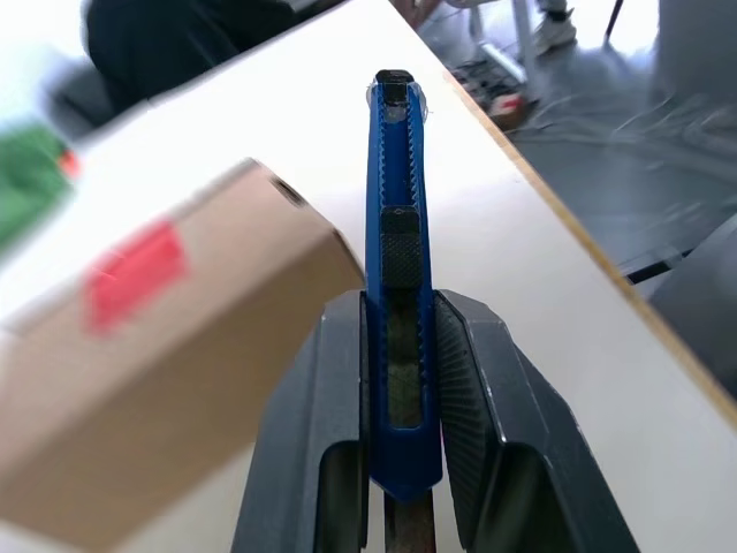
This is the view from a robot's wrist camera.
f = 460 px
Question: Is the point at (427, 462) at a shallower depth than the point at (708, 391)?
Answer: Yes.

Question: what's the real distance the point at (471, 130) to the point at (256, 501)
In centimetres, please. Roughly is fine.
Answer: 29 centimeters.

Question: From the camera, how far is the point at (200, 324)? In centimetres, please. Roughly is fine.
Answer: 14 centimeters.

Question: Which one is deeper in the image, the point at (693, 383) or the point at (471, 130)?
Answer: The point at (471, 130).

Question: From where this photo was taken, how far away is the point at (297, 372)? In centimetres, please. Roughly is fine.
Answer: 7 centimeters.

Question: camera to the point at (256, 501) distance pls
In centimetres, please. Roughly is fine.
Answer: 6 centimeters.

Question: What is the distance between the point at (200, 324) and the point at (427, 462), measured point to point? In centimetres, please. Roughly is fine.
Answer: 9 centimeters.

